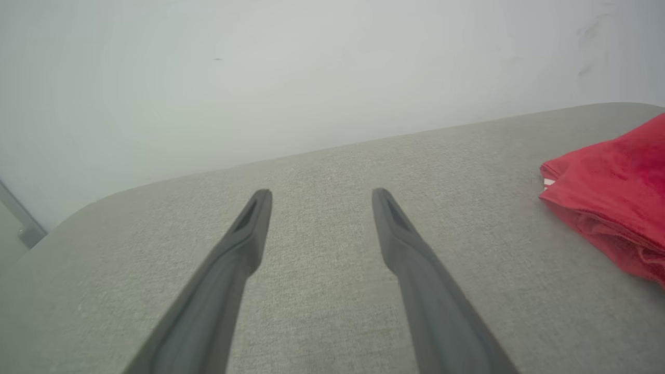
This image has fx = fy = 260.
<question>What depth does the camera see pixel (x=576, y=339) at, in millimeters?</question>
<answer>150</answer>
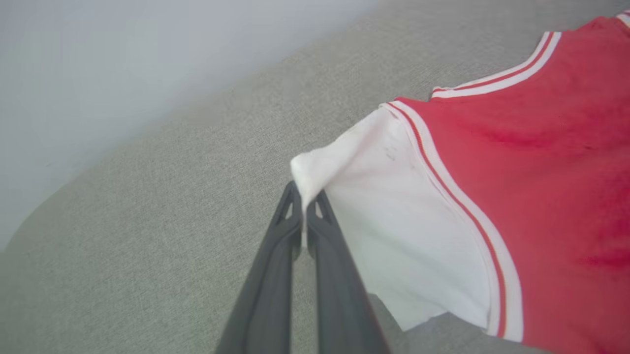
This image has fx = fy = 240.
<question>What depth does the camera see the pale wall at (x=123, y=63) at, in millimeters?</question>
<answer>339</answer>
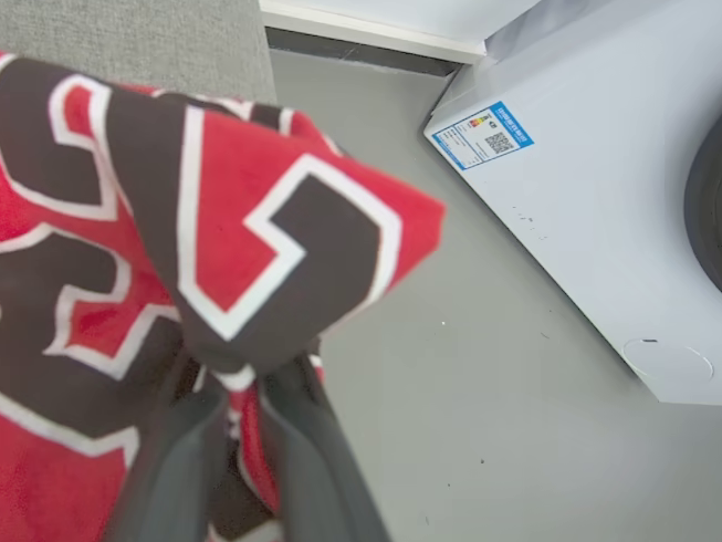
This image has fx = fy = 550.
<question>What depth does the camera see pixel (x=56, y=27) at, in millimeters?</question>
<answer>174</answer>
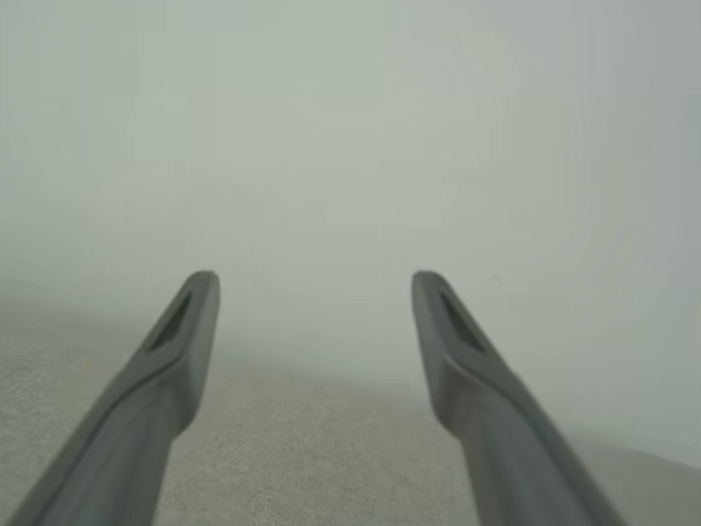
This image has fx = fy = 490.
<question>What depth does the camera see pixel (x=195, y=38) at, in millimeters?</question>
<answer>552</answer>
